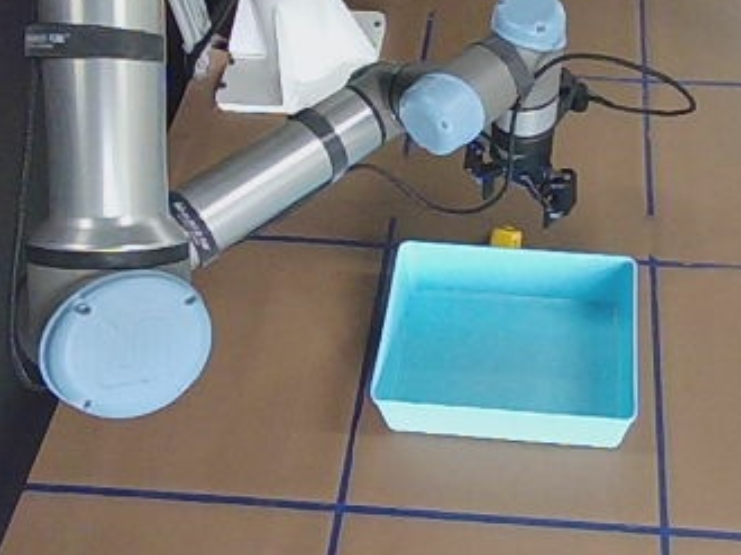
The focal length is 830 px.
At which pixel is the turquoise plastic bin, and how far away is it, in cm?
(519, 344), 115.3 cm
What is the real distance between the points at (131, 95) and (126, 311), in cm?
15.5
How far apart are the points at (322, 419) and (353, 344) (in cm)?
11.7
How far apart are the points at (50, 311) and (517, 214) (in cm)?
78.5
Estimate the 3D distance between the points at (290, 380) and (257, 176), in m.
0.396
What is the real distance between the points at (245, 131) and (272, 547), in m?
0.706
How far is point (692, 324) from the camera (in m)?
1.181
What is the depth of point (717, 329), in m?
1.175
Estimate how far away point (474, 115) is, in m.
0.807
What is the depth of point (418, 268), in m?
1.174
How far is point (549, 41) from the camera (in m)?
0.834
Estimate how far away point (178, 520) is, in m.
1.013
